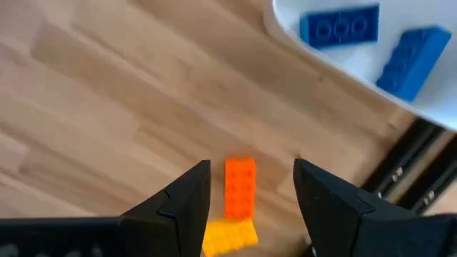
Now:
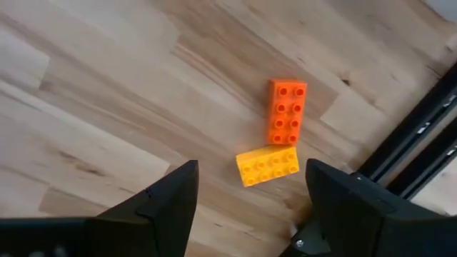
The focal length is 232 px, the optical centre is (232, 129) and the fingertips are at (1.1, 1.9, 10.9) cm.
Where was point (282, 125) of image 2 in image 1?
[236, 202]
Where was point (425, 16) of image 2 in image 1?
[365, 100]
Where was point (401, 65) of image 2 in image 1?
[349, 141]
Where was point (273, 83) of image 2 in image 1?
[225, 165]
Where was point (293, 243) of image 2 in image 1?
out of view
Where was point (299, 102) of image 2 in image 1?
[249, 182]
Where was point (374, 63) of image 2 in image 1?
[322, 140]
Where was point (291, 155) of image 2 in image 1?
[248, 228]
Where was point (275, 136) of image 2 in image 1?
[230, 212]
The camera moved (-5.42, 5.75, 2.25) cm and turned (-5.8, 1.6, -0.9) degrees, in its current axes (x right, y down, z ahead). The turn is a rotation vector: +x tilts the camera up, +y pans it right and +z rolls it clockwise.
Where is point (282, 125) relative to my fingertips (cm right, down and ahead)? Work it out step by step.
In image 1: (236, 202)
Lens distortion: small
Corrected for the turn = (236, 202) rotated by (5.8, -1.6, 0.9) degrees = (229, 177)
Shift in x = 229 - 282 = -53 px
Pixels from centre = 229 - 232 = -3 px
Depth = (focal length × move right - pixels from centre × move ahead) / shift = (232 × (-5.42) - (-3) × 2.25) / (-53) = (-1257.44 - (-6.75)) / (-53) = -1250.69 / (-53) = 23.6 cm
Right of the camera = (x - centre x) × depth / focal length = (282 - 232) × 23.6 / 232 = 5.1 cm
Down from the camera = (y - centre y) × depth / focal length = (125 - 129) × 23.6 / 232 = -0.4 cm
Offset = (right, down, depth) - fingertips = (5.1, -0.4, 23.6) - (1.1, 1.9, 10.9) = (4.0, -2.3, 12.7) cm
Is that point where the fingertips would close? no
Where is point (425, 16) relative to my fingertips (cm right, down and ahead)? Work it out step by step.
In image 1: (365, 100)
Lens distortion: small
Corrected for the turn = (365, 100) rotated by (5.8, -1.6, 0.9) degrees = (359, 78)
Shift in x = 359 - 425 = -66 px
Pixels from centre = 359 - 232 = 127 px
Depth = (focal length × move right - pixels from centre × move ahead) / shift = (232 × (-5.42) - 127 × 2.25) / (-66) = (-1257.44 - 285.75) / (-66) = -1543.19 / (-66) = 23.4 cm
Right of the camera ≈ 19.7 cm
Down from the camera ≈ -11.6 cm
Offset = (right, down, depth) - fingertips = (19.7, -11.6, 23.4) - (1.1, 1.9, 10.9) = (18.6, -13.5, 12.5) cm
Is that point where the fingertips would close? no
